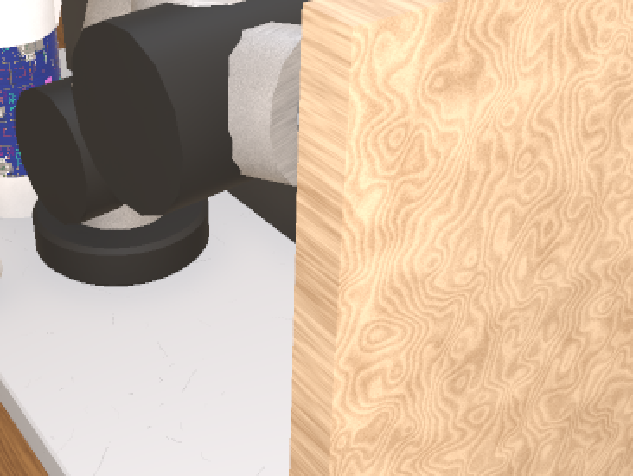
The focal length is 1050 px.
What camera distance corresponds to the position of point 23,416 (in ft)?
2.204

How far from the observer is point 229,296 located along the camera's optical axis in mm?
785

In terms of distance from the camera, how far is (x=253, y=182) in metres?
0.876

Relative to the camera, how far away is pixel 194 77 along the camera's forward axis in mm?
513

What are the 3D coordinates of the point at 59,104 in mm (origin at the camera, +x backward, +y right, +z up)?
(-724, -181, 94)

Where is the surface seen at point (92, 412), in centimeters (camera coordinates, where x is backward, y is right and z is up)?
(-67.1, -14.5, -11.4)

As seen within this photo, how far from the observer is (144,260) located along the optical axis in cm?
77.9

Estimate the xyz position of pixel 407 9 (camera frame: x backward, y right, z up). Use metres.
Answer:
(-0.258, 0.022, 0.055)

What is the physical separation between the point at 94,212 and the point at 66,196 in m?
0.025

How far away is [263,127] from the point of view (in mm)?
514

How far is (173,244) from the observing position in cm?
78.9

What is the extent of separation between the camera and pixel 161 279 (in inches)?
31.52

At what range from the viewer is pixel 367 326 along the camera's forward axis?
303 mm
